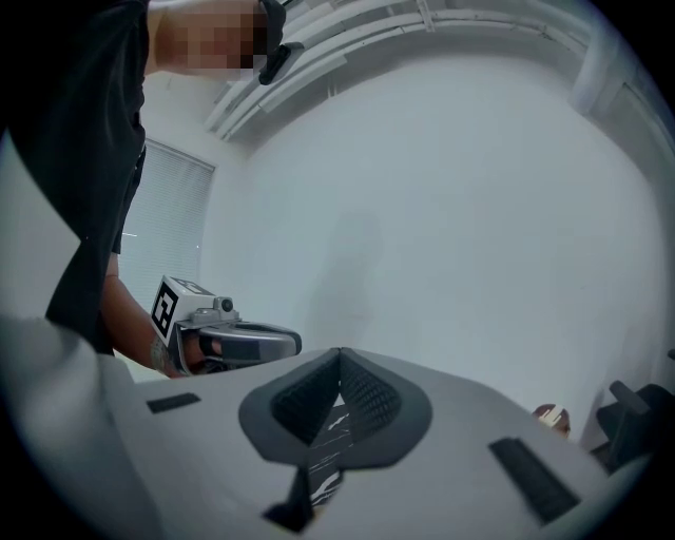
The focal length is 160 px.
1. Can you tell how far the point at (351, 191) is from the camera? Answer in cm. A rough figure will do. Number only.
74
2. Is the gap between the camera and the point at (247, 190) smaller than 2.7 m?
yes
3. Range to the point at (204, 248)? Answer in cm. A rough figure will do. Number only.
112
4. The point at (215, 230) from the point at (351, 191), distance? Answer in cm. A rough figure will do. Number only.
126
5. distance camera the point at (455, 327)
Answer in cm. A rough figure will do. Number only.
49
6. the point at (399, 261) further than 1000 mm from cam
no
